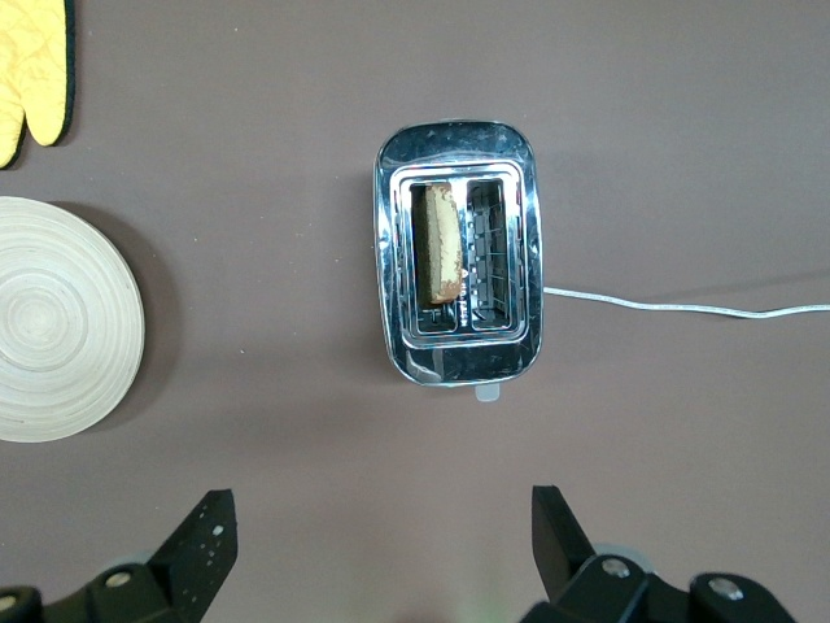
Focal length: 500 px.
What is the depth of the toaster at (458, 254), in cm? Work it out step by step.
True size: about 24.6 cm
Endpoints: (452, 121), (465, 384)
Apparent size = sqrt((465 - 452)^2 + (384 - 121)^2) = 263 px
Distance from the camera = focal length * true size / apparent size = 500 * 24.6 / 263 = 46.8 cm
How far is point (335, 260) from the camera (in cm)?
64.9
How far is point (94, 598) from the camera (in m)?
0.098
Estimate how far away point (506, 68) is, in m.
0.624
